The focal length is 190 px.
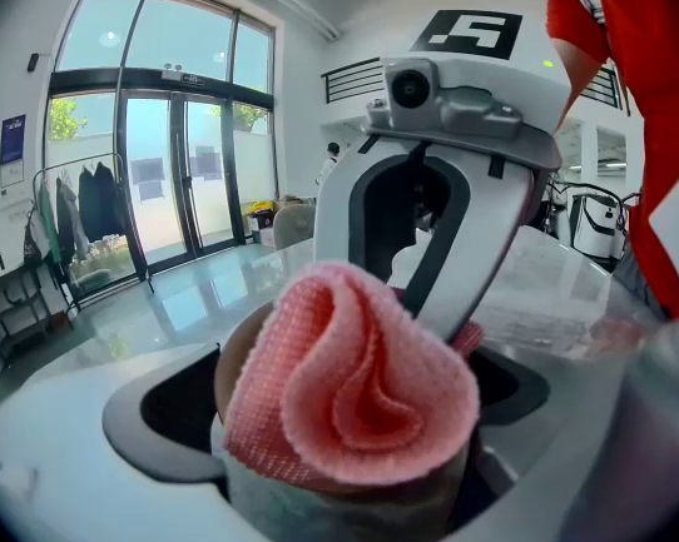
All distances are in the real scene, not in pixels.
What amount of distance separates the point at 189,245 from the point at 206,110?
6.874 feet

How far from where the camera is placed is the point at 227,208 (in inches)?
108.16

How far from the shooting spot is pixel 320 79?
3.115 meters

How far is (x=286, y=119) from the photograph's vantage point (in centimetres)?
289.1

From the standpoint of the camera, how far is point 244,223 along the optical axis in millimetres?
3057

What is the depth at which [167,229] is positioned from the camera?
203.7cm

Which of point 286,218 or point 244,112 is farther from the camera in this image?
point 244,112

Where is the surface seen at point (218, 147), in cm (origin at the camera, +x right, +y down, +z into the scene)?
(-191.2, -190.2, 228.3)

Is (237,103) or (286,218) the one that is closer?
(286,218)

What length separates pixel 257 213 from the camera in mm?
2928

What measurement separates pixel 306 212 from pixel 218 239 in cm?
274.5

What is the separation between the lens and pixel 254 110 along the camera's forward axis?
99.43 inches

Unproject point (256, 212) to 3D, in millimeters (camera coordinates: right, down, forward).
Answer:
(-1413, -978, 2934)

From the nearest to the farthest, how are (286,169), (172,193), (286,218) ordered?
1. (286,218)
2. (172,193)
3. (286,169)

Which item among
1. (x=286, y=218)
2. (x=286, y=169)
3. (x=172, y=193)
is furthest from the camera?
(x=286, y=169)

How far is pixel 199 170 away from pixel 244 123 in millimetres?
1198

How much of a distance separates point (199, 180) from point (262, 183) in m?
1.165

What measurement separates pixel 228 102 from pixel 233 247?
2.469 m

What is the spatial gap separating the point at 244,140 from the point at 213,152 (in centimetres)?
63.2

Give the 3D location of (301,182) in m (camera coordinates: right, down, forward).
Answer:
(-0.819, -1.881, 3.687)

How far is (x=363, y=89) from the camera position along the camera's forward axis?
9.825 feet

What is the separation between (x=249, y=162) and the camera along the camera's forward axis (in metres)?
2.815
